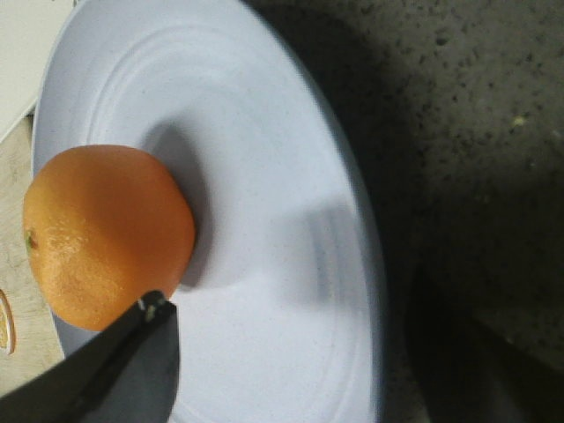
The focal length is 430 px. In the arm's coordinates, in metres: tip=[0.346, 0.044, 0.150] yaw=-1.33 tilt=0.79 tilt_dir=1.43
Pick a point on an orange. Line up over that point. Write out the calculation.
Orange: pixel (110, 233)
Where the gripper would land: (344, 298)
Error right in the image ~ -0.070 m
Error up in the image ~ 0.019 m
Image right, in the arm's axes = (cos(yaw), sin(yaw)) = (cos(-1.33), sin(-1.33)) = (0.238, -0.971)
Image up, in the arm's axes = (-sin(yaw), cos(yaw)) = (0.971, 0.238)
Move = error right * image right + error up * image up = -0.070 * (0.238, -0.971) + 0.019 * (0.971, 0.238) = (0.002, 0.072) m
New position = tip + move = (0.346, 0.044) + (0.002, 0.072) = (0.348, 0.116) m
Distance to move = sqrt(0.002**2 + 0.072**2) = 0.072 m
Lined up before moving (within 0.02 m)? 0.072 >= 0.02, so no
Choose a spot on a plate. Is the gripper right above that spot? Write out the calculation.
Plate: pixel (189, 81)
Where the gripper would land: (344, 298)
Error right in the image ~ -0.075 m
Error up in the image ~ 0.076 m
Image right, in the arm's axes = (cos(yaw), sin(yaw)) = (cos(-1.33), sin(-1.33)) = (0.238, -0.971)
Image up, in the arm's axes = (-sin(yaw), cos(yaw)) = (0.971, 0.238)
Move = error right * image right + error up * image up = -0.075 * (0.238, -0.971) + 0.076 * (0.971, 0.238) = (0.056, 0.091) m
New position = tip + move = (0.346, 0.044) + (0.056, 0.091) = (0.402, 0.135) m
Distance to move = sqrt(0.056**2 + 0.091**2) = 0.107 m
Lined up (within 0.02 m)? 0.107 >= 0.02, so no
